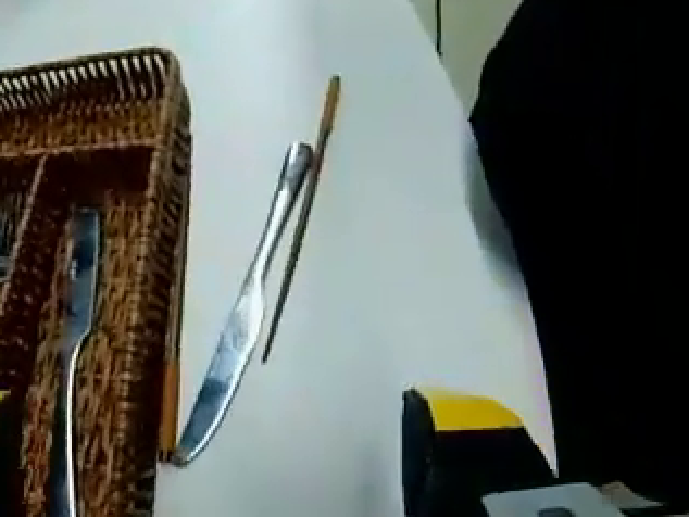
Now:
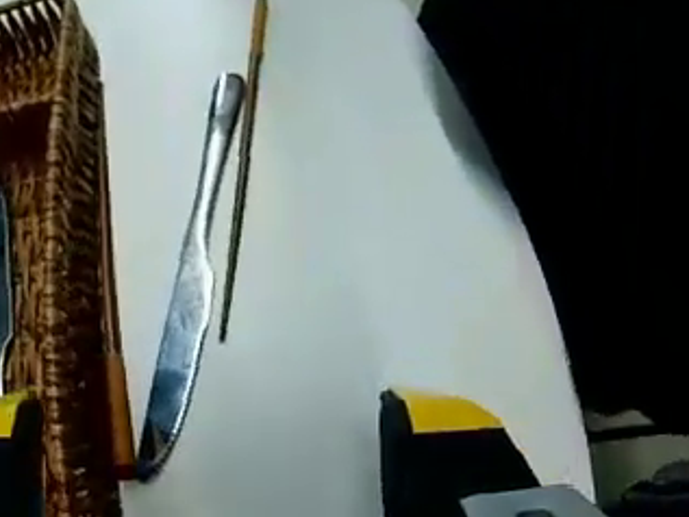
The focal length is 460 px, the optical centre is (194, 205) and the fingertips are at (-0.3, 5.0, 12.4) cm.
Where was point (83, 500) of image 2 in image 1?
[131, 468]
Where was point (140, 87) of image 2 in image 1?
[223, 143]
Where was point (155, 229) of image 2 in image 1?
[222, 264]
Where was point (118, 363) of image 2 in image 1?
[175, 366]
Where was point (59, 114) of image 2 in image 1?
[158, 158]
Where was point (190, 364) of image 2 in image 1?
[234, 376]
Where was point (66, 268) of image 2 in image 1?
[149, 283]
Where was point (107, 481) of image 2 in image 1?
[147, 459]
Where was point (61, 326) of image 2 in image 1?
[140, 327]
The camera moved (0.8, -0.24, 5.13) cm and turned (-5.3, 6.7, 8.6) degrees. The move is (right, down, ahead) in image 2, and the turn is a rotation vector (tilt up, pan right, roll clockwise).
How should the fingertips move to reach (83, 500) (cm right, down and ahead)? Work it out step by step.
In image 1: (131, 468)
Lens distortion: too large to triangulate
Depth by eye ≈ 14.7 cm
Right of the camera ≈ -4.3 cm
Down from the camera ≈ 11.4 cm
From the fingertips = (right, down, depth) - fingertips = (-4.3, 11.4, 14.7) - (-0.3, 5.0, 12.4) = (-4.0, 6.4, 2.3) cm
Between the fingers? no
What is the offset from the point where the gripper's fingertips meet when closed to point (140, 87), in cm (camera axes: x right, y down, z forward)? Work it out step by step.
In image 1: (223, 143)
Lens distortion: too large to triangulate
Depth by eye ≈ 28.1 cm
Right of the camera ≈ -3.4 cm
Down from the camera ≈ -7.4 cm
From the fingertips = (right, down, depth) - fingertips = (-3.4, -7.4, 28.1) - (-0.3, 5.0, 12.4) = (-3.1, -12.4, 15.7) cm
Between the fingers? no
